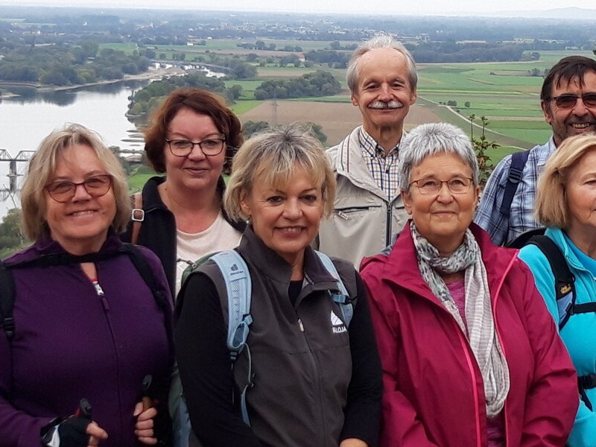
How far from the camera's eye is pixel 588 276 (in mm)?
3239

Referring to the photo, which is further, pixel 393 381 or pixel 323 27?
pixel 323 27

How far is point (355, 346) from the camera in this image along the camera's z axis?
110 inches

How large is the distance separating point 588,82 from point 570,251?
1158 mm

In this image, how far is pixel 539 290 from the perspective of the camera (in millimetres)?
3135

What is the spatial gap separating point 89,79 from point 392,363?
60.6ft

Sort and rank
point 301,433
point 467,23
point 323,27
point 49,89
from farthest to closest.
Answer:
point 467,23
point 323,27
point 49,89
point 301,433

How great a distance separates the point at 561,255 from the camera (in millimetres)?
3253

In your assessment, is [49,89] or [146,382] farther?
[49,89]

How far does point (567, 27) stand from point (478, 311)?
104 ft

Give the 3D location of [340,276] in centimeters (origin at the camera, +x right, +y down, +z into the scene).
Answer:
(12, 15, 284)

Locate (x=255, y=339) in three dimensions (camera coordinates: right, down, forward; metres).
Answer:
(-0.11, 0.30, 2.68)

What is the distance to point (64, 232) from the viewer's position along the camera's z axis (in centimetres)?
296

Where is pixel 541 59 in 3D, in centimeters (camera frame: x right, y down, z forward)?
(432, -291, 1789)

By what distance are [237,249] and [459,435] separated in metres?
0.81

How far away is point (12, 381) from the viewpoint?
112 inches

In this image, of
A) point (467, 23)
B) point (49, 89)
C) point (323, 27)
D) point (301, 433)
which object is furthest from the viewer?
point (467, 23)

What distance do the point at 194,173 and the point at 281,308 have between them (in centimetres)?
104

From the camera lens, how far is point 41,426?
276cm

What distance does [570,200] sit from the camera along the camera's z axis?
10.9 ft

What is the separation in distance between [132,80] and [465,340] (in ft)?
57.0

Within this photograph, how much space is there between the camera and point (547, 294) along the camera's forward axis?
3.18 meters

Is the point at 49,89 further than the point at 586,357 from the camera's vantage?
Yes
